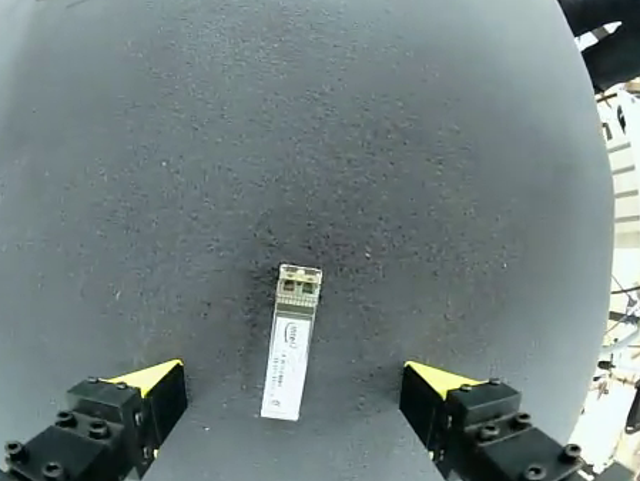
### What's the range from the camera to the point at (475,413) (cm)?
Roughly 6.3 cm.

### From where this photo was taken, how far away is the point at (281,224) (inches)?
Roughly 4.1 in.

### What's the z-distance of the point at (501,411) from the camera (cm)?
Roughly 6.3 cm.

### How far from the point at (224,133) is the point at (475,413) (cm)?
Roughly 12.4 cm.

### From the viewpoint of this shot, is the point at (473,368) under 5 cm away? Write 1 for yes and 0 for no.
0

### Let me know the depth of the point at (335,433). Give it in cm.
Roughly 10.2 cm.

